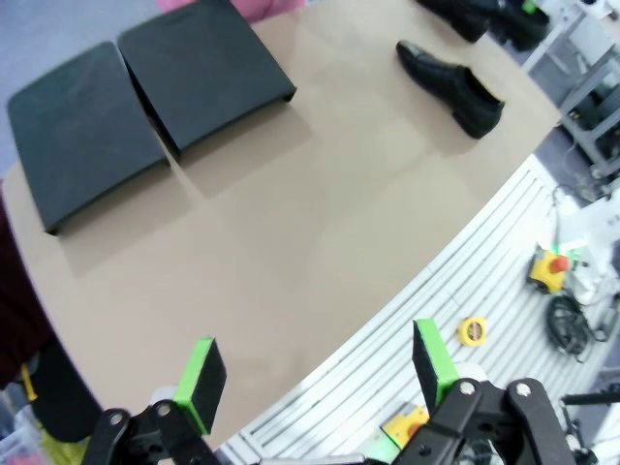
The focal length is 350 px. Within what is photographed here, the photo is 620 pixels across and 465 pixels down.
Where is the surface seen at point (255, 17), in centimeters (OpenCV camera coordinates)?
(-13.5, -52.1, 71.2)

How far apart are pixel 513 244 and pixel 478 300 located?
0.185 metres

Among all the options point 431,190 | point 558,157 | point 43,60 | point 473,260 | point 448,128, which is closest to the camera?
point 431,190

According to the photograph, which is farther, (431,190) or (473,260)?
(473,260)

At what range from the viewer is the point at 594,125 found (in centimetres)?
195.2

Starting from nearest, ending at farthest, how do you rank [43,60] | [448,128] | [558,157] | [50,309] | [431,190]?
1. [50,309]
2. [431,190]
3. [448,128]
4. [43,60]
5. [558,157]

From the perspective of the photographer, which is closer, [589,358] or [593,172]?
[589,358]

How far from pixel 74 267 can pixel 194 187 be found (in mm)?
229

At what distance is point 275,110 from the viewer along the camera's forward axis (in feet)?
1.935

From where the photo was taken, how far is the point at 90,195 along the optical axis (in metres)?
0.424

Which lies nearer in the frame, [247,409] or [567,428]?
[247,409]

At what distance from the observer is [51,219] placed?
1.323 ft

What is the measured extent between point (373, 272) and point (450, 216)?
7.25 inches

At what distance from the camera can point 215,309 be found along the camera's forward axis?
0.472 metres

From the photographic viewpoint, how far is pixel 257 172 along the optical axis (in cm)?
54.7

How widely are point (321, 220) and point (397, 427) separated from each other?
38.2 centimetres

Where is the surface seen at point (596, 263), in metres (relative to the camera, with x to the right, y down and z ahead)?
(0.722, 0.064, 0.689)

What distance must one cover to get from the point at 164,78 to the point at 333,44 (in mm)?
375

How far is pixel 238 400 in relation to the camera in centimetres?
43.9

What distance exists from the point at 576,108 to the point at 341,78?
8.163 ft

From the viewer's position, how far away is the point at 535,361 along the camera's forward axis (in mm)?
676

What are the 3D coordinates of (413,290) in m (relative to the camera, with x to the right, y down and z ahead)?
(0.201, 0.103, 0.682)

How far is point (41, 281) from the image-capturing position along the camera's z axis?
0.431 meters
